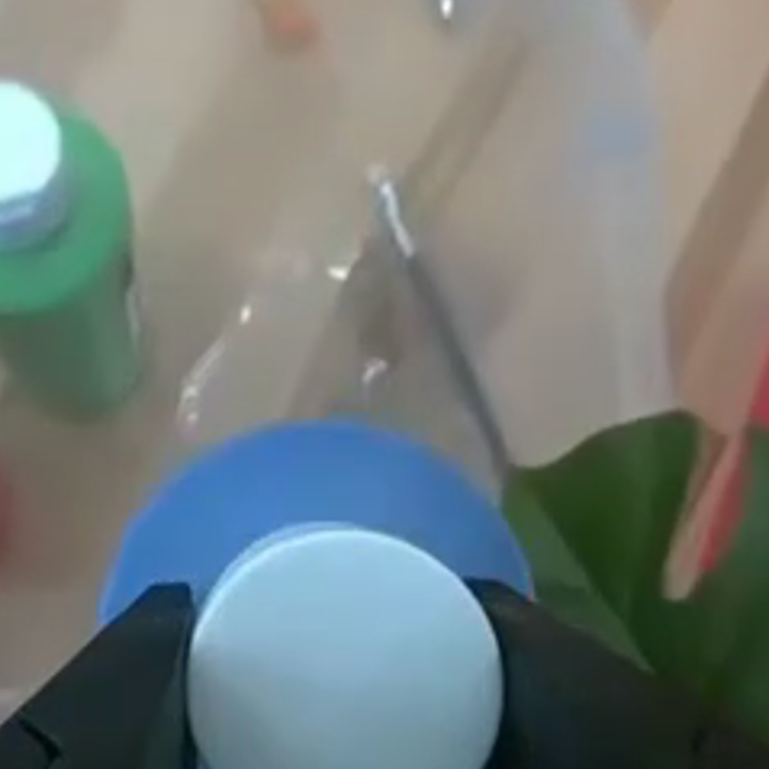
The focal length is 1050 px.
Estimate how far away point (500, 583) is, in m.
0.104
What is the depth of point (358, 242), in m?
0.375
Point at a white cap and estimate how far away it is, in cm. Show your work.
Location: (342, 651)
Edge pixels: (195, 643), (501, 719)
Span in the image = sqrt((501 - 195)^2 + (719 - 643)^2) = 315 px
Physical span ≈ 2.7 cm
Depth = focal length * physical span / span in the image = 1050 * 2.7 / 315 = 9.0 cm
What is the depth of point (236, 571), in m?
0.090
